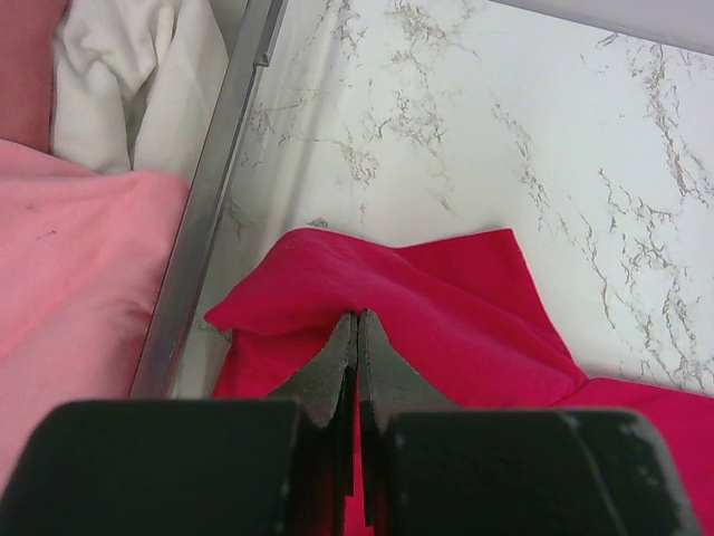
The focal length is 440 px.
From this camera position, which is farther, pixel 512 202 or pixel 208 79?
pixel 512 202

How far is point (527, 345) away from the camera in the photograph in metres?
0.236

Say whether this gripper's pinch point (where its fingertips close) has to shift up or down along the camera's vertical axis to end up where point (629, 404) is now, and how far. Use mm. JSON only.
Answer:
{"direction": "down", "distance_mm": 57}

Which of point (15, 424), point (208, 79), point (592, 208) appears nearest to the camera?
point (15, 424)

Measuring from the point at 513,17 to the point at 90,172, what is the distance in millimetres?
267

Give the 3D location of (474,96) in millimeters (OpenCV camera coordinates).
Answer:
(70, -109, 273)

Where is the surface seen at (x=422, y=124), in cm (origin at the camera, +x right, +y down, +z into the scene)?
(3.6, -8.9, 26.9)

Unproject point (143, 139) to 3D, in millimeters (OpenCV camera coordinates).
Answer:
(-104, -62, 205)

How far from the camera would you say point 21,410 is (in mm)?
146

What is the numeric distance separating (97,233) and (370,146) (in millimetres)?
157

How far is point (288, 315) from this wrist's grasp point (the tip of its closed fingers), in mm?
48

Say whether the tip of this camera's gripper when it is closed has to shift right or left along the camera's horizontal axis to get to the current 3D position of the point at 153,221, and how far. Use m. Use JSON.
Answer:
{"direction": "left", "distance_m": 0.078}

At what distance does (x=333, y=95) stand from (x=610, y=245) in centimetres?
19.3

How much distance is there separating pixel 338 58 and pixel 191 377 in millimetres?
209

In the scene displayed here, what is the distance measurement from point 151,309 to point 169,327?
1.2 centimetres

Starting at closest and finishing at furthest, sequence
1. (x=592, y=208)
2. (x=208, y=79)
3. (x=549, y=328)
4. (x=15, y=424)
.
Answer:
(x=15, y=424) < (x=208, y=79) < (x=549, y=328) < (x=592, y=208)

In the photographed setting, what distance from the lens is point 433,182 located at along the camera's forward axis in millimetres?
264

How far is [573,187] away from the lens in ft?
0.881

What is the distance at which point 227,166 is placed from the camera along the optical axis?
0.163m

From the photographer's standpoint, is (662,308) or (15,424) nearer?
(15,424)

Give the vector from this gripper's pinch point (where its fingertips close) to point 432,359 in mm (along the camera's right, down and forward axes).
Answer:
(36, 26, 71)

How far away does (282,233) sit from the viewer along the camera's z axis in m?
0.254

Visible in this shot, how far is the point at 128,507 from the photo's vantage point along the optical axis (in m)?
0.029

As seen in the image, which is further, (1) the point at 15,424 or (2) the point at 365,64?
(2) the point at 365,64

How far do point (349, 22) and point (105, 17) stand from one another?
142 mm

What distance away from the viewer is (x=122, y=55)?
199 mm

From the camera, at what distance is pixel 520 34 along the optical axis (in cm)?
28.2
